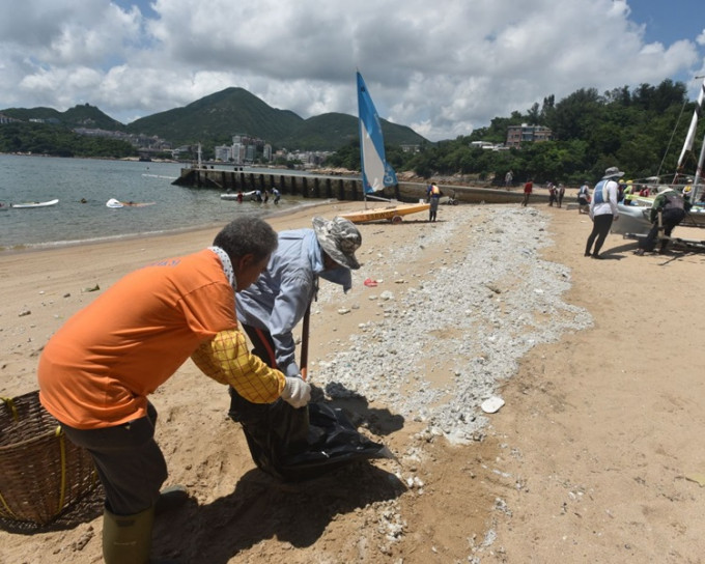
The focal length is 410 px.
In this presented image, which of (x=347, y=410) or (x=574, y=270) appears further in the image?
(x=574, y=270)

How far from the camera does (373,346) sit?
173 inches

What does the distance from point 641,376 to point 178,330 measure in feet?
14.3

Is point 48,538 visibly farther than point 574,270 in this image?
No

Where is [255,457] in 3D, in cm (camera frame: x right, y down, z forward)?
(-60, 109, 254)

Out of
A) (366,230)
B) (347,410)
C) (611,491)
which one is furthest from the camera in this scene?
(366,230)

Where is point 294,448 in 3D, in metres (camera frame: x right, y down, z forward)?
(-0.33, 0.95, 2.35)

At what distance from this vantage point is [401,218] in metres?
16.2

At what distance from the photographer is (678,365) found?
4.26m

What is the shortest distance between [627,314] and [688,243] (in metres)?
4.95

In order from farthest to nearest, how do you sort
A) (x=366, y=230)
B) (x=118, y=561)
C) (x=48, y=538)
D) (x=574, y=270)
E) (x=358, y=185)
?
(x=358, y=185)
(x=366, y=230)
(x=574, y=270)
(x=48, y=538)
(x=118, y=561)

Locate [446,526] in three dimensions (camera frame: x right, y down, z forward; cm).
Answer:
(54, 141, 237)

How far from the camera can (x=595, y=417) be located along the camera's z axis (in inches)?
136

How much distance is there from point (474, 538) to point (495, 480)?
0.50 m

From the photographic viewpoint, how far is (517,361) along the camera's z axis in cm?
419

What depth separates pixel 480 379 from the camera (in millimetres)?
3787

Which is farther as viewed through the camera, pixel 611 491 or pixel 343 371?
pixel 343 371

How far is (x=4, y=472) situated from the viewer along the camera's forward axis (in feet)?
6.75

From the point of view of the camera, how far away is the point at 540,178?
55031 millimetres

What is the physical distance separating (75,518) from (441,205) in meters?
25.4

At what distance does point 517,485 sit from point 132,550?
2263 millimetres

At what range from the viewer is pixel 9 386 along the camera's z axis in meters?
3.87

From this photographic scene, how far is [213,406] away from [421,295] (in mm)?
3383
